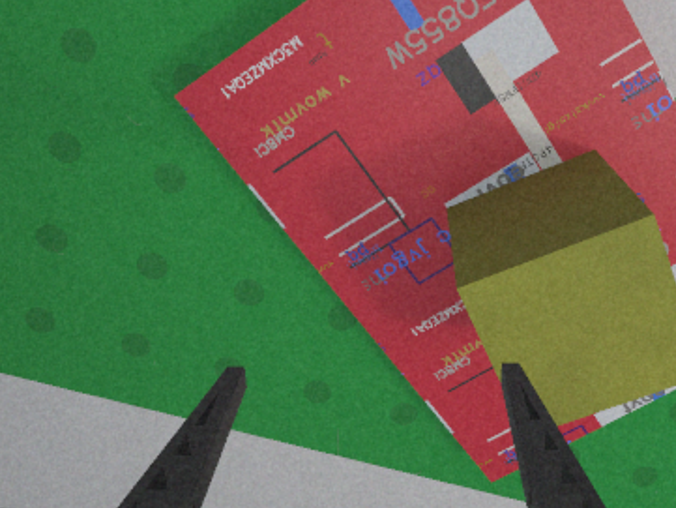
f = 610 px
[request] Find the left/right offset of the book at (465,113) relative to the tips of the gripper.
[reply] 1.2 in right
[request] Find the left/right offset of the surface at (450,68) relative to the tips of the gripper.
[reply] 1.0 in right
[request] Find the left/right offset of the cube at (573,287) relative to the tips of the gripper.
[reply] 2.3 in right
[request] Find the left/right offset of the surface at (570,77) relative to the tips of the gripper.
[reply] 2.7 in right
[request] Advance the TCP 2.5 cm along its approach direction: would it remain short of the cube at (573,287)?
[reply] yes
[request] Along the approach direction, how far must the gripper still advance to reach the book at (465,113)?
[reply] 4.1 in
